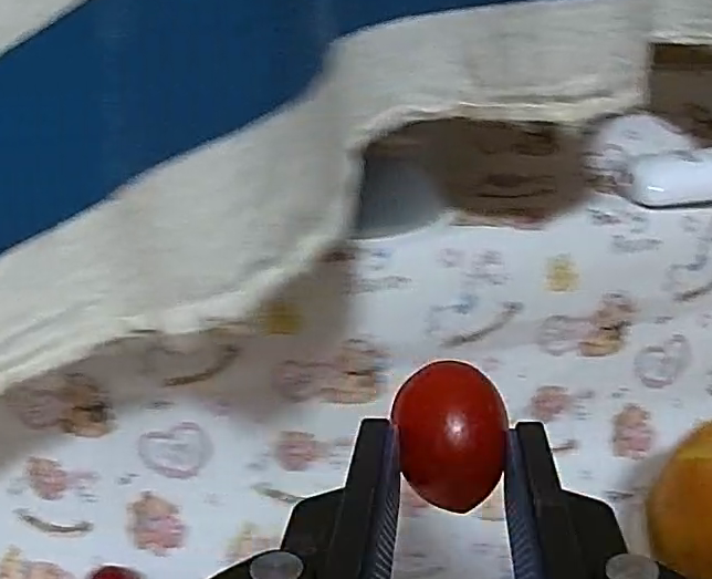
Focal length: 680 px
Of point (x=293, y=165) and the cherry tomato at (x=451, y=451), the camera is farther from point (x=293, y=165).
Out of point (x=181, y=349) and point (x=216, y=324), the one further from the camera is point (x=181, y=349).
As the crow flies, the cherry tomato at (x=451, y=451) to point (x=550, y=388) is twenty-four centimetres.
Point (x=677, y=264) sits thirty-three centimetres from the camera.
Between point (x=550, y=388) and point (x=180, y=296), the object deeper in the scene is point (x=550, y=388).
